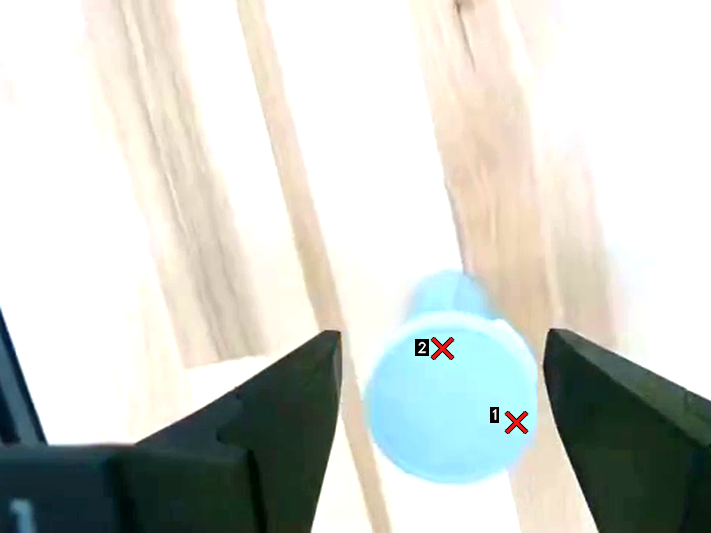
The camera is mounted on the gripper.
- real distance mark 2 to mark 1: 0.6in
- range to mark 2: 2.8in
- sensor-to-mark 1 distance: 2.7in
